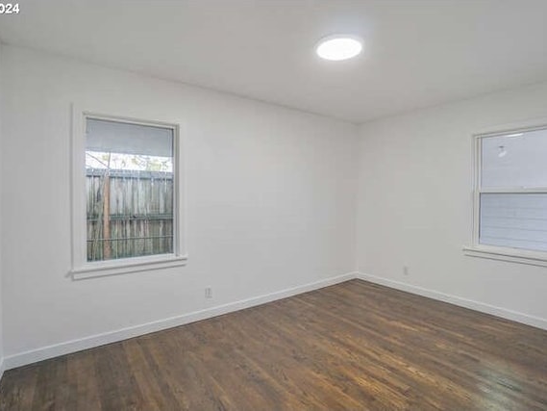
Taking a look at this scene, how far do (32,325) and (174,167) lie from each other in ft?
6.06

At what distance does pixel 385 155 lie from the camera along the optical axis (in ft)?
15.2

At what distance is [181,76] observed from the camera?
306 centimetres

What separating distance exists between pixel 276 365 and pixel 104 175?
2367 millimetres

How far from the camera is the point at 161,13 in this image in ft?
6.73

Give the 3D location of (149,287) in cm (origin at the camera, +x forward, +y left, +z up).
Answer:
(308, 127, -84)

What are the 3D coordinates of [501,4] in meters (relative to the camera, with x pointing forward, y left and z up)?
(1.86, -1.46, 1.29)

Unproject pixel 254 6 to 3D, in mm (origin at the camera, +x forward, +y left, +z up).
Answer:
(1944, 123, 1301)

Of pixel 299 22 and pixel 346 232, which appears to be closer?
pixel 299 22

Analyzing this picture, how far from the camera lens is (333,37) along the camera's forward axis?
2.27 metres

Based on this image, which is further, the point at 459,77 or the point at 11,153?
the point at 459,77

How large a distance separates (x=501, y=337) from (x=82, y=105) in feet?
15.0

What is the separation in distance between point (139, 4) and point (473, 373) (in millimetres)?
3604

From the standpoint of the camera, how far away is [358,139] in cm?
501

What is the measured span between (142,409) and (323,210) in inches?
131

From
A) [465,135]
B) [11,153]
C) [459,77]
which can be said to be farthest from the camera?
[465,135]

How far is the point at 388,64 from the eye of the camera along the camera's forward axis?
9.01 feet

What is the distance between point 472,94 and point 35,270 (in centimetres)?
487

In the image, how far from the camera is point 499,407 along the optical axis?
76.1 inches

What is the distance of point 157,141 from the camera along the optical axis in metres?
3.20

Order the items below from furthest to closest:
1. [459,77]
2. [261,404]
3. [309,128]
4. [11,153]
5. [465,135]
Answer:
[309,128] → [465,135] → [459,77] → [11,153] → [261,404]

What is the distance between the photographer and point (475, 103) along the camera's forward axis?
357 centimetres

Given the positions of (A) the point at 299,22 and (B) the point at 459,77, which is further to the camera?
(B) the point at 459,77
